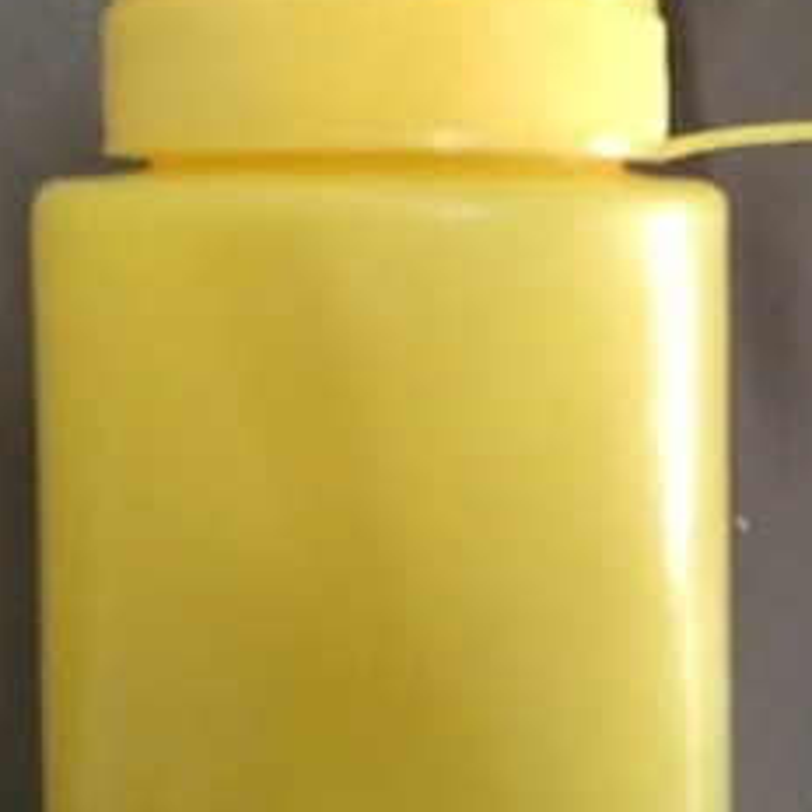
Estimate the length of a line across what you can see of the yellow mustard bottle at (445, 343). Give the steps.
Actual span ≈ 4.4 cm
Edges: (41, 350), (726, 339)
Span in pixels = sqrt((726 - 41)^2 + (350 - 339)^2) = 685 px
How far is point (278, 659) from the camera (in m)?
0.078
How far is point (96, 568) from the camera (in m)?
0.081
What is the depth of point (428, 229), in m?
0.077
